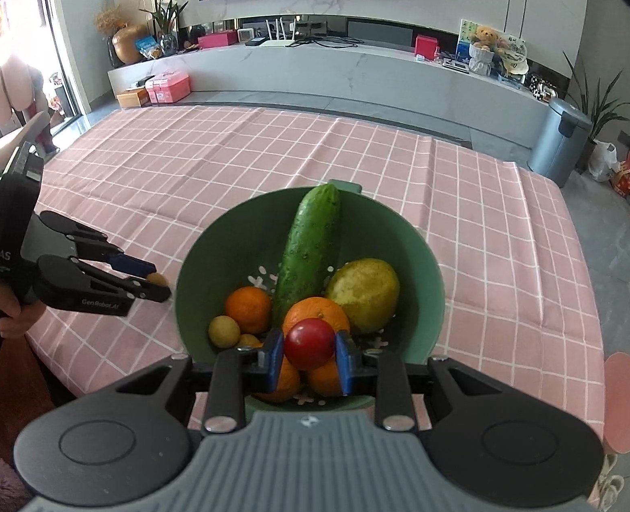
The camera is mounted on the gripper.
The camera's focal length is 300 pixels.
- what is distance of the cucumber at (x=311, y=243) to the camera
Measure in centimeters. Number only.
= 23.4
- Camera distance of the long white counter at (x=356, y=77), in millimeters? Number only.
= 1437
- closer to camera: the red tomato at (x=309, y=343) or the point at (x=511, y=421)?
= point at (x=511, y=421)
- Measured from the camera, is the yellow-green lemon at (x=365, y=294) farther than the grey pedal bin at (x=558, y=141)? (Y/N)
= N
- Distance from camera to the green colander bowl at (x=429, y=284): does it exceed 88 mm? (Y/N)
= Y
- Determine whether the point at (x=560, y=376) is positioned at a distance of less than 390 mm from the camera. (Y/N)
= Y
